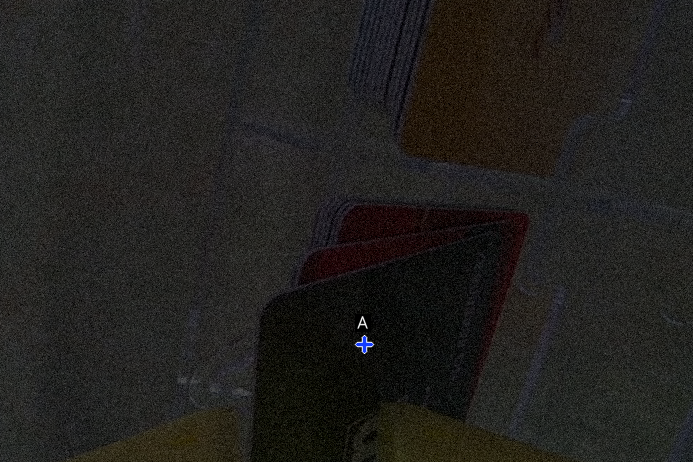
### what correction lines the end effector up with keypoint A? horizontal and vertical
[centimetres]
The offset is 0.9 centimetres to the right and 1.9 centimetres up.

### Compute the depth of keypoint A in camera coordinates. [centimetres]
Looks like 8.4 centimetres.

